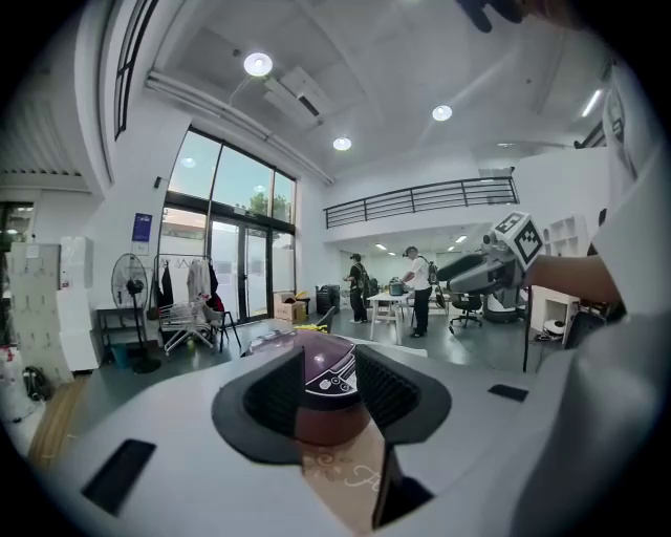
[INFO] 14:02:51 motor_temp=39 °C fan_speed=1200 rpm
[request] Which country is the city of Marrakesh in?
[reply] Morocco
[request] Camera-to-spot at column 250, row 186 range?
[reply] About 356 centimetres
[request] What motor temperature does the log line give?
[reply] The log line gives a motor temperature of 39 °C.
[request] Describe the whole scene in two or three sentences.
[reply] A gripper with dark jaws is over a white table, close to a shiny, dark reddish object with a patterned band. Behind it is a large white room with tall windows, a standing fan, a clothes rack and an upper level with a black railing. Two people in caps stand near another table in the background, and another gripper with a black-and-white marker cube is on the right.
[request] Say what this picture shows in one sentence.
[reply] A wide-angle view from a gripper shows its two dark jaws around a shiny, dark reddish object on a white table, in a bright, high-ceilinged room.
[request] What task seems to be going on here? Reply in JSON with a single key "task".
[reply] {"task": "handling a dark reddish, shiny object on a white table with a gripper"}
